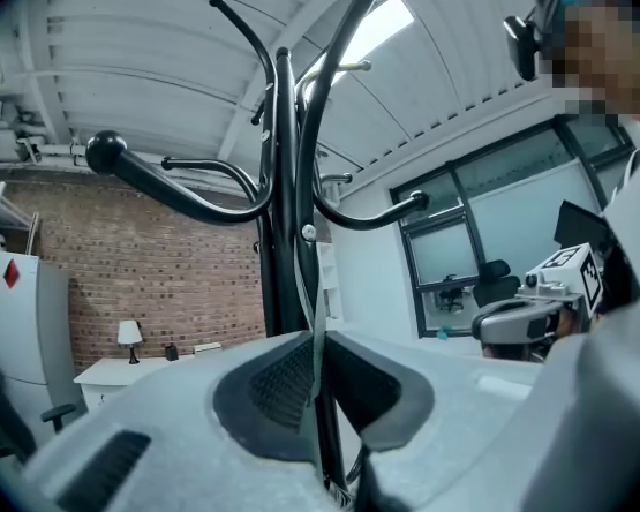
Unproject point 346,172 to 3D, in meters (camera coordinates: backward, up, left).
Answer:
(-2.441, 1.262, -0.403)

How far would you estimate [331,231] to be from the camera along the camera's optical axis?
3.01 m

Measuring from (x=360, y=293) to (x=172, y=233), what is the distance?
2519 mm

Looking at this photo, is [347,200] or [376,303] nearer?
[376,303]

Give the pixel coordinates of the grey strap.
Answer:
[320, 333]

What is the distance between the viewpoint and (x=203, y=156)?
165.0 cm

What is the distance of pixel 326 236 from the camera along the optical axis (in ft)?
9.71

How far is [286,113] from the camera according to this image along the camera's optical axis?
143 millimetres

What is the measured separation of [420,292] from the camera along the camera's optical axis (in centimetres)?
219.3

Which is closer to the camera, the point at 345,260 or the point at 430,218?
the point at 430,218

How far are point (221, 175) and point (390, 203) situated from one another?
220.7 centimetres

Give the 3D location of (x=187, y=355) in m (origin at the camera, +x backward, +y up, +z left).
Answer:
(-1.349, -1.006, 1.302)

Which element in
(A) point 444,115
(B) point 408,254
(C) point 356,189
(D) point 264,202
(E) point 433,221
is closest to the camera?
(D) point 264,202

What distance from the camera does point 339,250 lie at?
2.88 metres

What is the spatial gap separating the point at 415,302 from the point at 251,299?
2.13 metres

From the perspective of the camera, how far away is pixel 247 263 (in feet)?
6.49

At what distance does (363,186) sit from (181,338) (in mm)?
3024

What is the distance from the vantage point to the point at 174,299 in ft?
4.60
